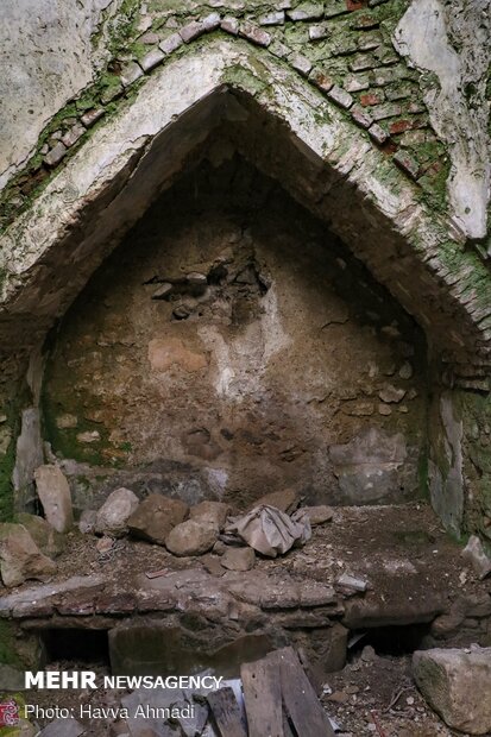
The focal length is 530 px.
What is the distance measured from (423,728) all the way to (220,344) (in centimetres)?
220

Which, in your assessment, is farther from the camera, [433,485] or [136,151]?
[433,485]

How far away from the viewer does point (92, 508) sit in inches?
127

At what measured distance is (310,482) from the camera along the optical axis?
3.33m

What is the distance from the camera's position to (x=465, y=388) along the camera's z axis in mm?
2760

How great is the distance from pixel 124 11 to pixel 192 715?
307 centimetres

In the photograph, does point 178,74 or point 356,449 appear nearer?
point 178,74

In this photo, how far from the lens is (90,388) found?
325 cm

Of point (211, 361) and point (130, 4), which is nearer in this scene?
point (130, 4)

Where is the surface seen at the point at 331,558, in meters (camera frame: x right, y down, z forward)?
(0.45, 1.00, 2.77)

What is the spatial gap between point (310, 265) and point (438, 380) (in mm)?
1035

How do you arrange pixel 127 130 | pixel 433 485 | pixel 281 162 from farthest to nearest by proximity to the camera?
pixel 433 485, pixel 281 162, pixel 127 130

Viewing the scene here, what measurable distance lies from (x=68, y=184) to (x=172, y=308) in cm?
114

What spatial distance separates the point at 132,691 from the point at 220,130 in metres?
2.80

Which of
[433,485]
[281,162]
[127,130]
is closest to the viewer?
[127,130]

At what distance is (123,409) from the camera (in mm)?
3268

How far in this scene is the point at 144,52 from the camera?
7.64ft

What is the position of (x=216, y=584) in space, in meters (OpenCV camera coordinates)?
(-0.14, 1.05, 2.56)

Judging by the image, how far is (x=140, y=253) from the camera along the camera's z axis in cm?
324

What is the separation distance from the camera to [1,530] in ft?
8.65

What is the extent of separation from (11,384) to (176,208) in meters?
1.41

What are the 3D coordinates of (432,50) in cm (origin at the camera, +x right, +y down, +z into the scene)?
(83, -141, 233)

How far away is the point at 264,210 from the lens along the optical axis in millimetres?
3264
